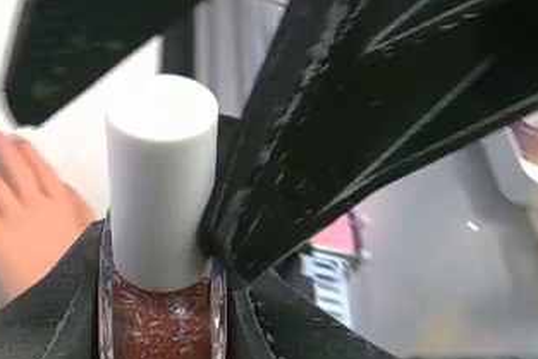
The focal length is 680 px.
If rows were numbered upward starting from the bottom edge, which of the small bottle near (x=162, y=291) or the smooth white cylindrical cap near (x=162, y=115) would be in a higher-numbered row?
The smooth white cylindrical cap

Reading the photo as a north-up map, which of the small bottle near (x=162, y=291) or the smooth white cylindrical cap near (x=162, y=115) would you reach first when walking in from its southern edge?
The small bottle

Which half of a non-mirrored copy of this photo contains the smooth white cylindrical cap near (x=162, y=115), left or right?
Left

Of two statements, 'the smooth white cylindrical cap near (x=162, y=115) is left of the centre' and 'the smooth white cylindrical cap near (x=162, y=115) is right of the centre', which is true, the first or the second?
The first

